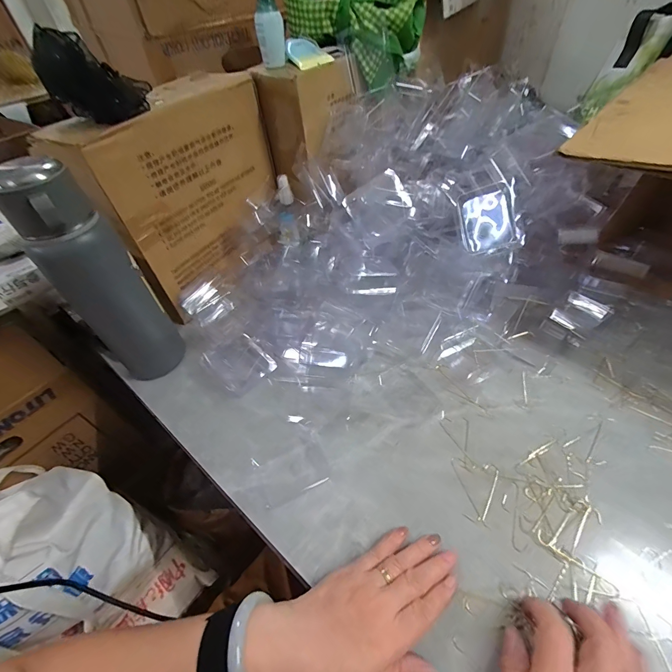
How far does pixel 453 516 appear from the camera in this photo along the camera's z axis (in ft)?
1.099

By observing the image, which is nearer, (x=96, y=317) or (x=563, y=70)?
(x=96, y=317)

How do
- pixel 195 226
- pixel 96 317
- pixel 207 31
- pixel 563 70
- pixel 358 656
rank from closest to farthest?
pixel 358 656 < pixel 96 317 < pixel 195 226 < pixel 207 31 < pixel 563 70

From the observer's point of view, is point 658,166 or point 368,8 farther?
point 368,8

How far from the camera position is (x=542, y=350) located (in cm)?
46.0

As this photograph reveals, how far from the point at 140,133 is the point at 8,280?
0.729 feet

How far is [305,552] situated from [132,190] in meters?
0.444

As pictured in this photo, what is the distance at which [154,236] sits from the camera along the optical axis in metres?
0.466

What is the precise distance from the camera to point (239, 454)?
1.324ft

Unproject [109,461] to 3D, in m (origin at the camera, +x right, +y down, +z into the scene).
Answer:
(-0.451, 0.250, 0.686)

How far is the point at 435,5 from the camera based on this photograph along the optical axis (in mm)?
572

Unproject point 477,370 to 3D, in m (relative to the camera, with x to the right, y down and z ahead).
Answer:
(0.184, 0.045, 0.449)

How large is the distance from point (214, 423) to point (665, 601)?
1.520ft

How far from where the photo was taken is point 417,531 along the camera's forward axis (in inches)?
12.84

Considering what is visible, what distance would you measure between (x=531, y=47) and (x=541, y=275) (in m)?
0.628

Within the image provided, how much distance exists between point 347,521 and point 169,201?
45.3cm

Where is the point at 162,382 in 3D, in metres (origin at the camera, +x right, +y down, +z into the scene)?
(-0.248, 0.067, 0.493)

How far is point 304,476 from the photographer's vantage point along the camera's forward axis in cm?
37.5

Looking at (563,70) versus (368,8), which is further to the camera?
(563,70)

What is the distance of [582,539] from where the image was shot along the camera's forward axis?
1.034 feet

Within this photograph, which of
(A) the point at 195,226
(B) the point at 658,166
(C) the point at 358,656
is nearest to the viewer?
(C) the point at 358,656

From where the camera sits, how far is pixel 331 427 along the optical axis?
0.413m

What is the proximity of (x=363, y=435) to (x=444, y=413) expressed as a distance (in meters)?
0.101
